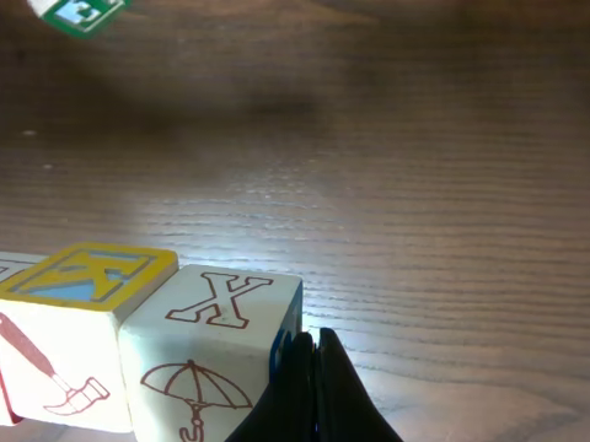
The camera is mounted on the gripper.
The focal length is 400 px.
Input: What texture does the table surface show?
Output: dark wood grain
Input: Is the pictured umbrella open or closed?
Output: open
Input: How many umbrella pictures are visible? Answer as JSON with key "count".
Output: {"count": 1}
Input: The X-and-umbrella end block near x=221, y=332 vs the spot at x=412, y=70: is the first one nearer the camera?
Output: Yes
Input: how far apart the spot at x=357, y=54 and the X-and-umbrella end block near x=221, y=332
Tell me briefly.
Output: Estimated: 13.9 centimeters.
